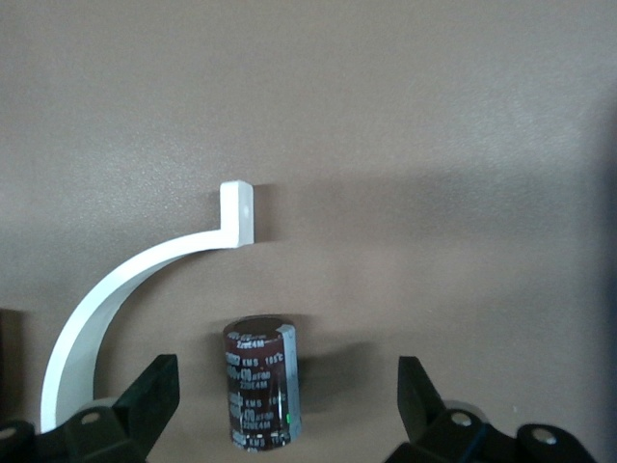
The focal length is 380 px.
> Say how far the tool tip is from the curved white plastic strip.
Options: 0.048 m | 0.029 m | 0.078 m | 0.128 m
0.078 m
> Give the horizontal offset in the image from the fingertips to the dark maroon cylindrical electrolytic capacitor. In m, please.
0.008 m left
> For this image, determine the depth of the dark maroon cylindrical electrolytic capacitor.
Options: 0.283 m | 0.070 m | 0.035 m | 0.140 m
0.140 m
